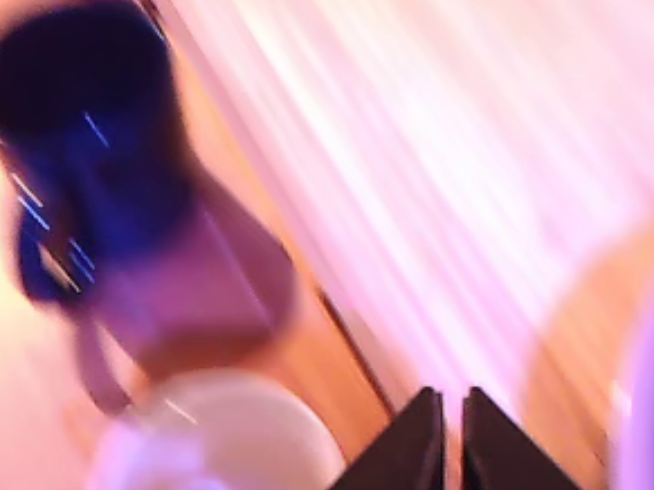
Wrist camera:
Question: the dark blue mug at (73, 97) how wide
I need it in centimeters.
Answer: 7.1 centimeters.

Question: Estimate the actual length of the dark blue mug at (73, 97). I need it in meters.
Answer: 0.119 meters.

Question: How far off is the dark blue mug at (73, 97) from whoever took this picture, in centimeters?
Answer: 46.5 centimeters.

